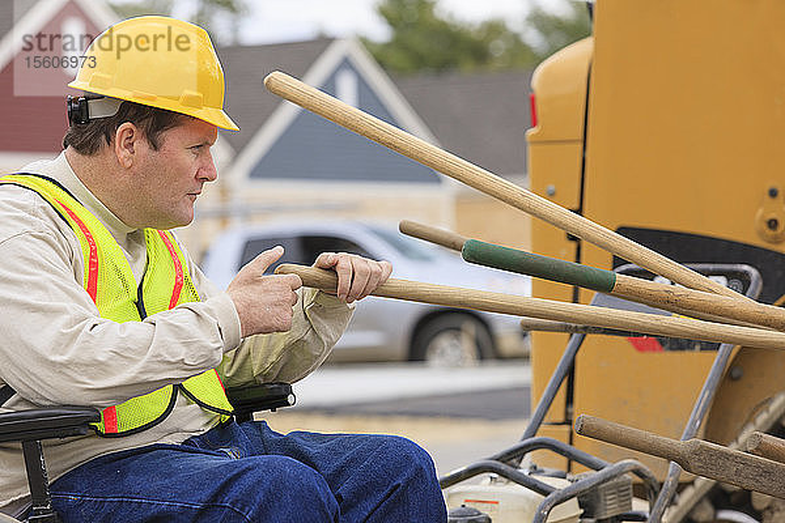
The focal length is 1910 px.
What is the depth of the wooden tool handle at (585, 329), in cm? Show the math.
Edges: (520, 323), (648, 337)
Real size ≈ 37.6 cm
Size in the image = √((648 − 520)² + (337 − 323)²) = 129 px
Distance from the camera = focal length × real size ÷ size in the image = 1910 × 37.6 ÷ 129 = 556.7 cm
